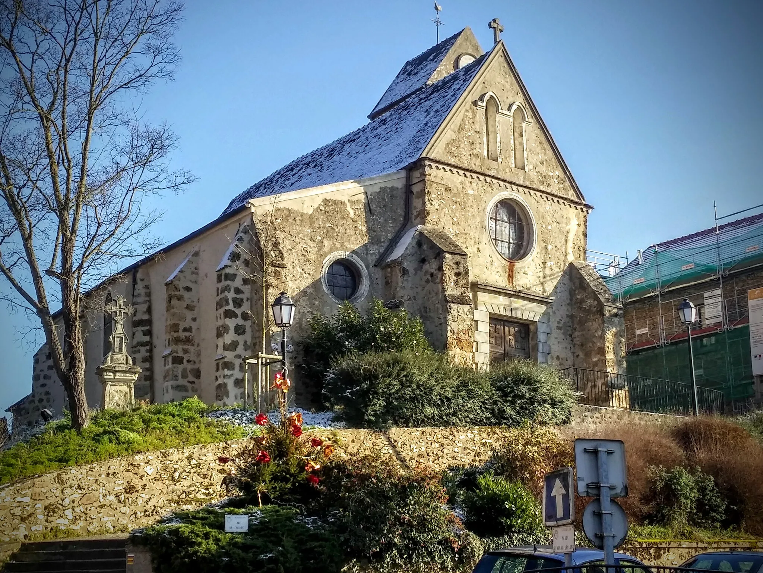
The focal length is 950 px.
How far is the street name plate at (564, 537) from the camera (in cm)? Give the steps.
Endpoints: (563, 525), (563, 553)
Physical span ≈ 25.4 cm
Apparent span = 553 - 525 = 28 px
Depth = focal length * physical span / apparent span = 950 * 25.4 / 28 = 861.8 cm
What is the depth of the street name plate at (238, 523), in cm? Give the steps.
Endpoints: (224, 523), (248, 523)
Physical span ≈ 33.8 cm
Apparent span = 248 - 224 = 24 px
Depth = focal length * physical span / apparent span = 950 * 33.8 / 24 = 1337.9 cm
